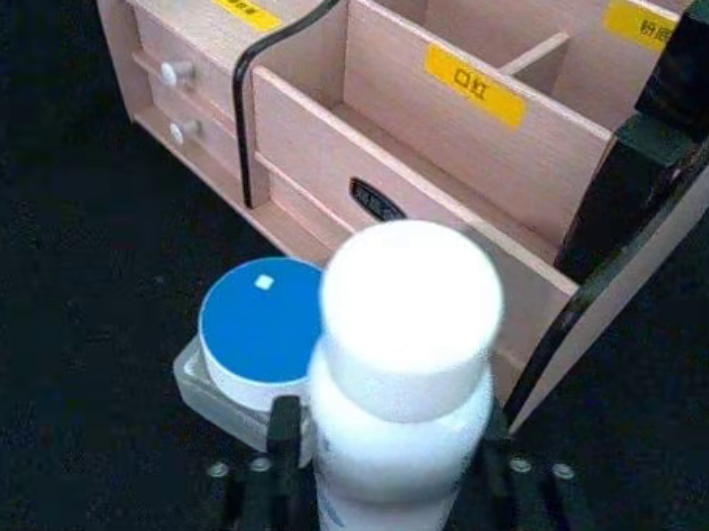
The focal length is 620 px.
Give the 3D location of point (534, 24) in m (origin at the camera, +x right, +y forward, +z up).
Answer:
(0.083, 0.276, 0.112)

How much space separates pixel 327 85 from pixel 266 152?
4.7cm

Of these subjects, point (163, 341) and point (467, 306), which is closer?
point (467, 306)

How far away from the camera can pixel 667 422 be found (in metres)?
0.265

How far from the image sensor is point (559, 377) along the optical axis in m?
0.267

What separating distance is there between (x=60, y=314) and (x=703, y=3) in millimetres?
283

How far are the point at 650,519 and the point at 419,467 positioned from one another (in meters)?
0.159

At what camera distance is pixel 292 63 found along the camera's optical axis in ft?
0.886

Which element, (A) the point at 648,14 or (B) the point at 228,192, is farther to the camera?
(B) the point at 228,192

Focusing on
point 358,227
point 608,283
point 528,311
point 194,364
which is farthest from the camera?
point 358,227

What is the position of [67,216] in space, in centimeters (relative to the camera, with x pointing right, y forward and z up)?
(-14.7, 31.3, 2.5)

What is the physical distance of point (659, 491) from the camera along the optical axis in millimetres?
248

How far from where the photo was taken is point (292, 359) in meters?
0.209

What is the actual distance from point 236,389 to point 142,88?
217mm

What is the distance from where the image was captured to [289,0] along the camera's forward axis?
11.97 inches

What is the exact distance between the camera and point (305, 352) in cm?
21.2

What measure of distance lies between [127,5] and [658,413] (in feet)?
1.057

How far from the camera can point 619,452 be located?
0.256 metres

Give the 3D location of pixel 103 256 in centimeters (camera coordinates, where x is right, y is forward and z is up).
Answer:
(-12.2, 29.9, 0.4)

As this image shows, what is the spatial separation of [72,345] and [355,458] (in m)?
0.185

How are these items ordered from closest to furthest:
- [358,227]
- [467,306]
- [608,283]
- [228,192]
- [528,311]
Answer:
1. [467,306]
2. [608,283]
3. [528,311]
4. [358,227]
5. [228,192]

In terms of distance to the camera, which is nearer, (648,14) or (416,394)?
(416,394)

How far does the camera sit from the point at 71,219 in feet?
1.023
